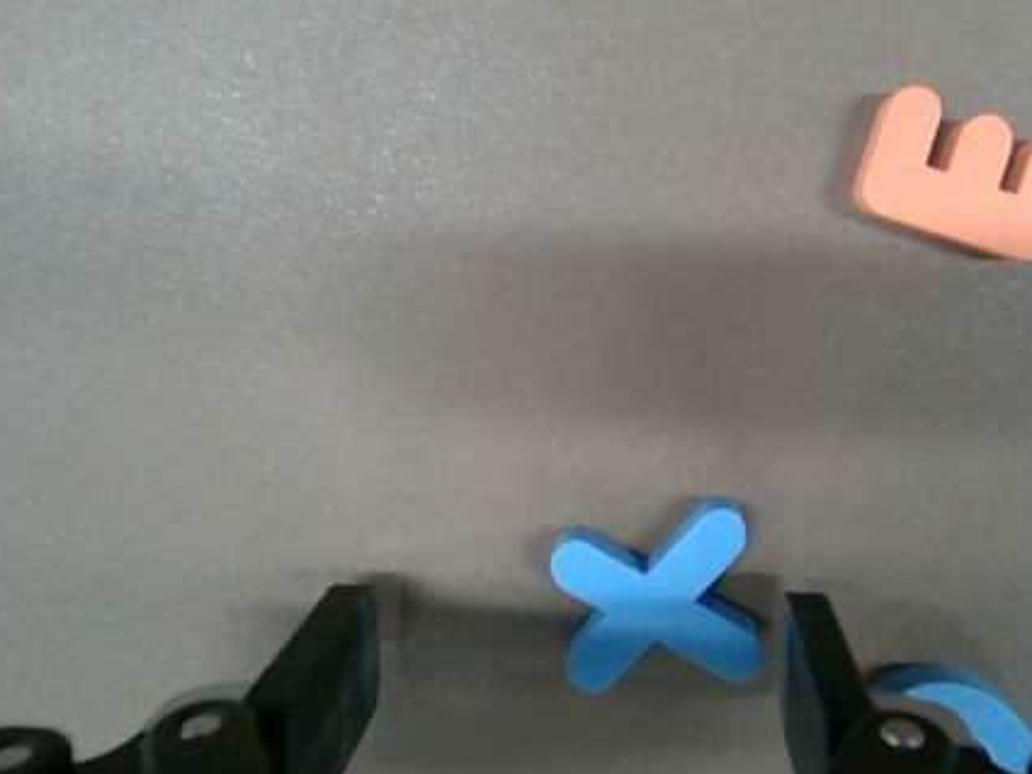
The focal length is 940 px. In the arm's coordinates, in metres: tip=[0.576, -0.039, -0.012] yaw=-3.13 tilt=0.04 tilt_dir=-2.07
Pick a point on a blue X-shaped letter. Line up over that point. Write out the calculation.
Blue X-shaped letter: pixel (659, 600)
Going straight down, the gripper lands at: (577, 656)
Error right in the image ≈ 0.014 m
Error up in the image ≈ 0.014 m
Image right, in the arm's axes = (cos(yaw), sin(yaw)) = (cos(-3.13), sin(-3.13)) = (-1.000, -0.012)
Image up, in the arm's axes = (-sin(yaw), cos(yaw)) = (0.012, -1.000)
Move = error right * image right + error up * image up = 0.014 * (-1.000, -0.012) + 0.014 * (0.012, -1.000) = (-0.014, -0.014) m
Goal = tip + move = (0.576, -0.039) + (-0.014, -0.014) = (0.562, -0.053) m
Length of the move = sqrt((-0.014)^2 + (-0.014)^2) = 0.01980 m
Lined up before the move (within 0.02 m)? 0.01980 < 0.02, so yes
